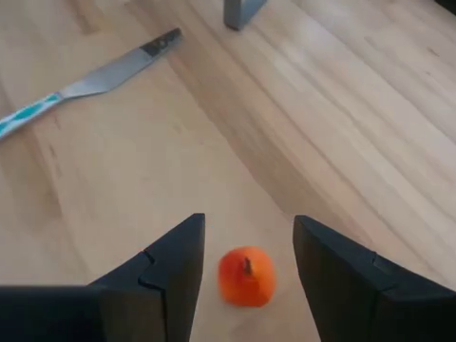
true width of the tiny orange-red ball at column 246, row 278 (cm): 3
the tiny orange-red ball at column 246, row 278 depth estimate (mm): 143
